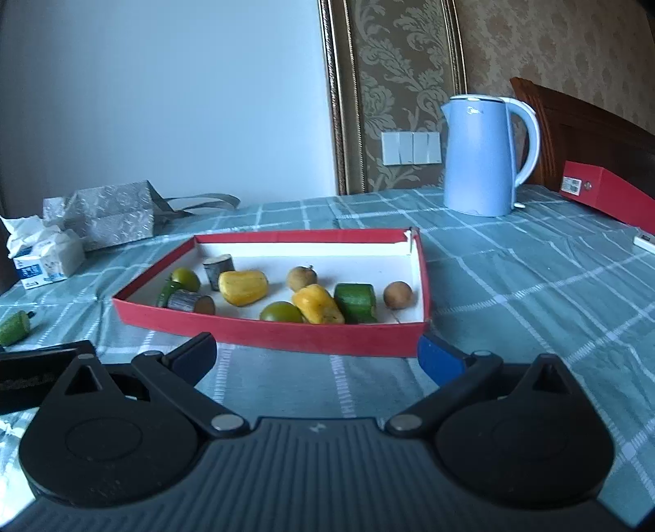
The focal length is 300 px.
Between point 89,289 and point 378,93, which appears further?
point 378,93

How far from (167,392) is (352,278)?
11.37 inches

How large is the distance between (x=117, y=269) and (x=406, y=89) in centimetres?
78.9

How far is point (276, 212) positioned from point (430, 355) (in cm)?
54.7

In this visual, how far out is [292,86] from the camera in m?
0.711

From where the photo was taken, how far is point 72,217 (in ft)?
1.596

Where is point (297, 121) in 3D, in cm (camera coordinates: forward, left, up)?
(74.9, 5.0, 36.8)

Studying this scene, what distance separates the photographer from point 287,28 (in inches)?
25.14

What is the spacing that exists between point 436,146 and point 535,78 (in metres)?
0.580

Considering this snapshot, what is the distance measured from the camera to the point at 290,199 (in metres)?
0.830

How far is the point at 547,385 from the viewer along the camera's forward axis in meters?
0.066

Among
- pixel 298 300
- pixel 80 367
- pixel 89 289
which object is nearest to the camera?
pixel 80 367

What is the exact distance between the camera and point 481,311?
0.263 metres

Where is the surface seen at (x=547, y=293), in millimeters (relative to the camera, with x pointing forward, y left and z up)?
(267, -257, -36)

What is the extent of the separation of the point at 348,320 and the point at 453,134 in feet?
1.532

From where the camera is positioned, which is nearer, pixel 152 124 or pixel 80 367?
pixel 80 367

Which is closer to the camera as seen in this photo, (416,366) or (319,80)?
(416,366)

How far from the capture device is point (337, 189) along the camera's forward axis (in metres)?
0.780

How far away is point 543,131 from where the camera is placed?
0.717 m

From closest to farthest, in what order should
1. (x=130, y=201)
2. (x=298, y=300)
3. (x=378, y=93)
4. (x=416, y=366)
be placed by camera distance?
(x=416, y=366) → (x=298, y=300) → (x=130, y=201) → (x=378, y=93)

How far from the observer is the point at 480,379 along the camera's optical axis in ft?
0.231

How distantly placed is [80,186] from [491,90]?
1.360m

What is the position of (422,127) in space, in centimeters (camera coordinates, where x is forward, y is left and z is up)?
(74.5, -29.0, 36.4)
